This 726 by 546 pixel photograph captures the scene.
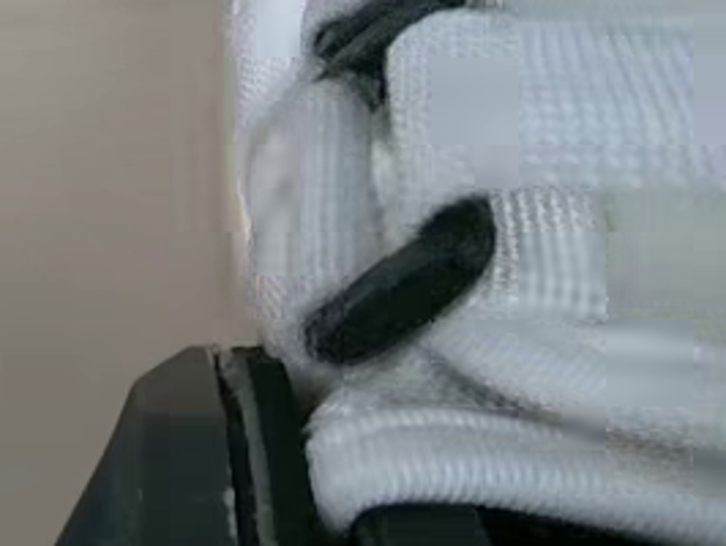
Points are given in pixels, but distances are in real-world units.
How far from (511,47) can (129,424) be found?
0.040 metres

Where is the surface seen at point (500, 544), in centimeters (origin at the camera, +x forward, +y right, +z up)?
(6.5, 0.8, -1.6)

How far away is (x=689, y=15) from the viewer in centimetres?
9.0

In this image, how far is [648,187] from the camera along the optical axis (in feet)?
0.240

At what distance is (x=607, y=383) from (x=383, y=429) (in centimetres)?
1.4

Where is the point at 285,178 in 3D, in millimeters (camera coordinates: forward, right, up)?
(80, -6, 7)

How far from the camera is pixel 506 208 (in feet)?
0.233

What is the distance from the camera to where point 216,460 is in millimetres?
63

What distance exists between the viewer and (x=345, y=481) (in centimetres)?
6.3

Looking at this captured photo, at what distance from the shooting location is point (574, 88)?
79 mm

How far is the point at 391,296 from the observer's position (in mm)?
70

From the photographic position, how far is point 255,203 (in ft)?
0.273

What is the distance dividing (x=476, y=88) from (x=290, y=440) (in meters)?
0.029

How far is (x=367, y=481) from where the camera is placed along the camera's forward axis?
6.3 centimetres

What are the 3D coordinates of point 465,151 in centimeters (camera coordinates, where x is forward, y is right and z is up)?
(7.4, 0.7, 0.8)
